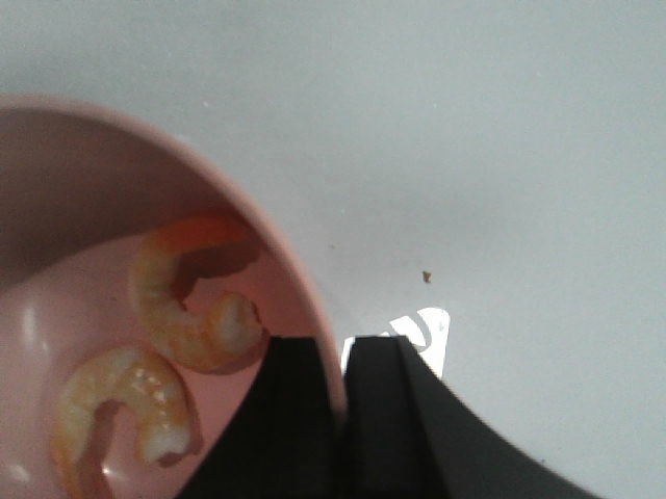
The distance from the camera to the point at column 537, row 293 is 16.7 cm.
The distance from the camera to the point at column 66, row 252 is 15.6 cm.
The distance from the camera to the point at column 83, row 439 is 16.1 cm.
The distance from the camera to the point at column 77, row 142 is 12.3 cm.
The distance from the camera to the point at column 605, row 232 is 16.6 cm.
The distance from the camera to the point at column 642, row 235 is 16.6 cm.
